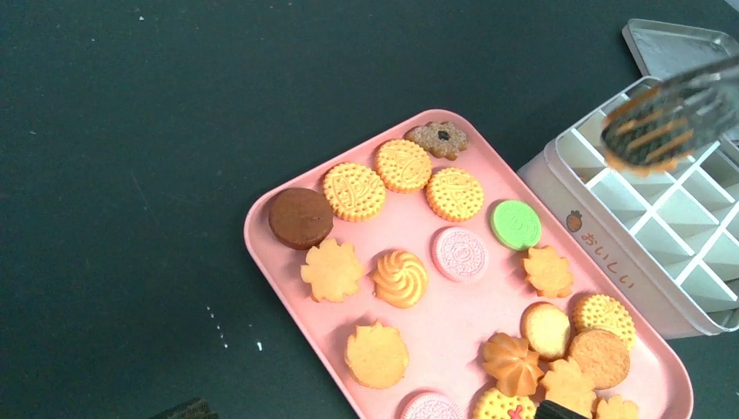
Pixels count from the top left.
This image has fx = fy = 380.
Point (x=595, y=333) and point (x=146, y=311) differ in depth, and the closer of them is point (x=146, y=311).
Of point (x=486, y=122) and point (x=471, y=301), nearest the camera position is point (x=471, y=301).
The 3D distance between point (x=300, y=30) and point (x=486, y=122) comes to 20 centimeters.
Of point (x=300, y=30) and point (x=277, y=339), the lower depth value goes to point (x=277, y=339).
The estimated depth of point (x=108, y=165) from the camera is 27 centimeters.
Point (x=108, y=165) and point (x=146, y=311) are 11 centimeters apart.
